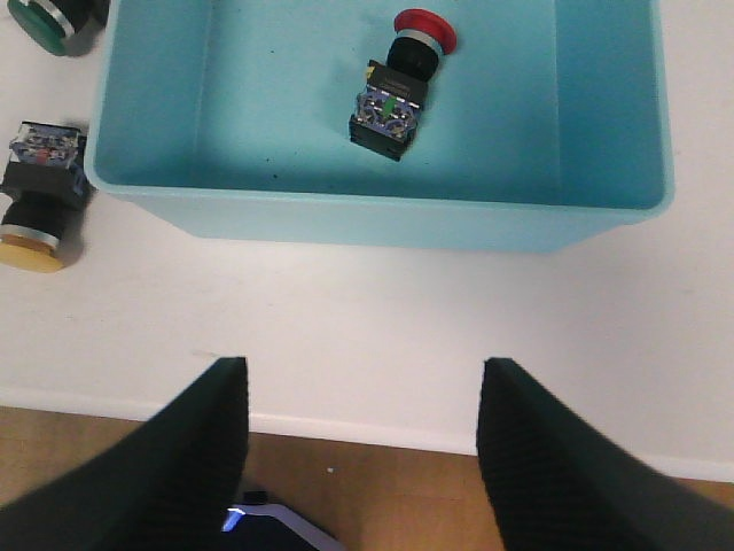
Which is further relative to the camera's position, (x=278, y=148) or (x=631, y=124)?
(x=278, y=148)

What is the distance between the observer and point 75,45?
13.92 inches

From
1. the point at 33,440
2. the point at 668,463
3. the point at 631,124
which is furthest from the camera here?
the point at 33,440

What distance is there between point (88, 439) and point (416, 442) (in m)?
0.85

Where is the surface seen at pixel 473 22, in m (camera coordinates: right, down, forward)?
(0.069, -0.150, 0.357)

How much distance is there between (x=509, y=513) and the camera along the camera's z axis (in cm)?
8.5

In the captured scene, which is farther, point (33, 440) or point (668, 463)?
point (33, 440)

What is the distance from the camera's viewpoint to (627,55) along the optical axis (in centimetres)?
26.3

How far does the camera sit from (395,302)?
324mm

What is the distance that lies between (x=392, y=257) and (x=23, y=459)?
0.93 metres

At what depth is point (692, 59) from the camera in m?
0.36

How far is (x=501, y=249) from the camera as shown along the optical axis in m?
0.32

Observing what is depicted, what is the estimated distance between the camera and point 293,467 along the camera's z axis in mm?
988

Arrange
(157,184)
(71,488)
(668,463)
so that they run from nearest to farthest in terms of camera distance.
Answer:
(71,488)
(157,184)
(668,463)

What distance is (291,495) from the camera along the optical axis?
982 millimetres

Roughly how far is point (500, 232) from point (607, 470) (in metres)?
0.21

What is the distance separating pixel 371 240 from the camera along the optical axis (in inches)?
12.35

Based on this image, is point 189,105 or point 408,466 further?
point 408,466

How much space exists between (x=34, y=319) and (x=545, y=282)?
290 millimetres

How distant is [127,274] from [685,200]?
1.083ft

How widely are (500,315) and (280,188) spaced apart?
0.15 metres

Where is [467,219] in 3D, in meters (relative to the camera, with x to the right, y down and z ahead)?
(0.046, -0.019, 0.249)

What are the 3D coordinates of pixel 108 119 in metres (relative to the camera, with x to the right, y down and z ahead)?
(-0.108, -0.060, 0.240)
